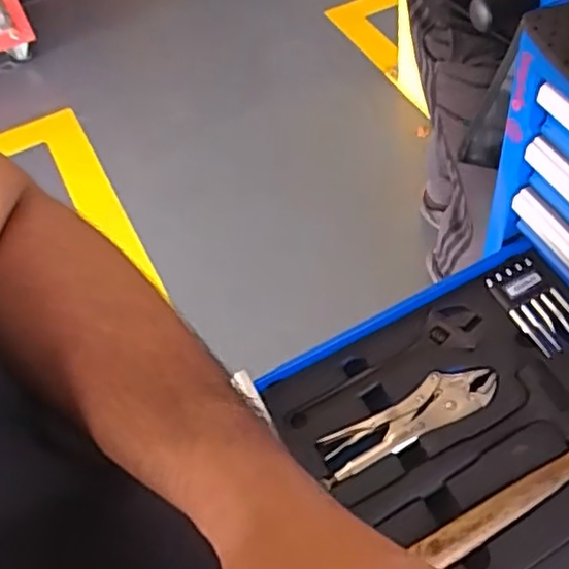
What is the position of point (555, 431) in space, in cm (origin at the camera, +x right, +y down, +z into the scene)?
(28.4, 15.0, 68.8)

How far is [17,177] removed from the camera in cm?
38.9

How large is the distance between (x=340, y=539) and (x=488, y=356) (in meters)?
0.527

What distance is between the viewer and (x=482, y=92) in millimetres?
887

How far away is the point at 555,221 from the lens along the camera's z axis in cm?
71.0

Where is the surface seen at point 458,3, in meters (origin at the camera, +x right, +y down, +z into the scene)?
(0.231, -0.371, 0.831)

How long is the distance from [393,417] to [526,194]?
0.289 m

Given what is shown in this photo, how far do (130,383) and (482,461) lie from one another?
0.465 metres

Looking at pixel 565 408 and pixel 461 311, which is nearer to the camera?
pixel 565 408

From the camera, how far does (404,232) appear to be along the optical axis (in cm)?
199.0

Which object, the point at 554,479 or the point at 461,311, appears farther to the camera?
the point at 461,311

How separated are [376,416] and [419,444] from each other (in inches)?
2.12

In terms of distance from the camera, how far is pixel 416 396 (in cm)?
74.0

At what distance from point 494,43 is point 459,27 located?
0.172ft

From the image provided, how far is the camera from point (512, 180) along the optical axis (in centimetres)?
73.2

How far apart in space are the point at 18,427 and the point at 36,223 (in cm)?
12.1

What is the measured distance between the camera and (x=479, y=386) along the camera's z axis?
73.9 cm

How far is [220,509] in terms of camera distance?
29.5cm

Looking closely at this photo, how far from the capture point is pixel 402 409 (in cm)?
73.4

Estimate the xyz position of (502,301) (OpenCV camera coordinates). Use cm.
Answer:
(26.5, 1.8, 78.7)
